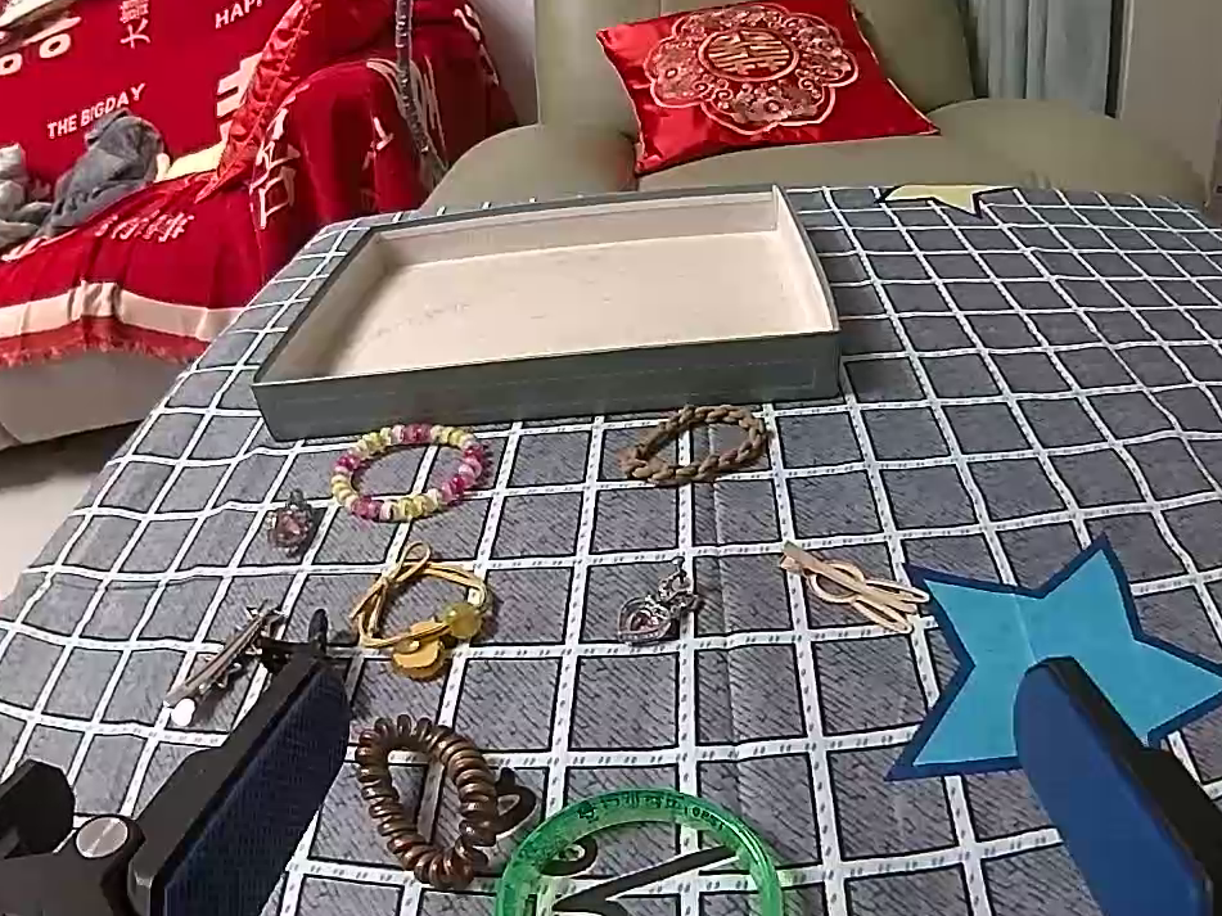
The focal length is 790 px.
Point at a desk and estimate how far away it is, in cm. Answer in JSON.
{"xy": [1150, 386], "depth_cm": 36.1}
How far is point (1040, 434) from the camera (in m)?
0.336
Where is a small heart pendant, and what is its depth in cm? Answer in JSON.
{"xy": [655, 609], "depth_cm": 27.2}
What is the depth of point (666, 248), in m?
0.519
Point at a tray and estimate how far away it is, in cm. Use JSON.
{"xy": [545, 366], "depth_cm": 35.4}
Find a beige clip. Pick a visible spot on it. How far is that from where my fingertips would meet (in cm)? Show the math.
Where the fingertips would meet: at (684, 660), depth ≈ 12.9 cm
Beige clip: at (852, 582), depth ≈ 27.6 cm
Forward = object depth − fingertip depth = 27.6 − 12.9 = 14.7 cm
Right of the fingertips ≈ 6.1 cm
Down from the fingertips ≈ 1.4 cm
Straight-line distance = √(forward² + right² + down²) = √(14.7² + 6.1² + 1.4²) = 16.0 cm
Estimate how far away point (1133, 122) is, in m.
1.158
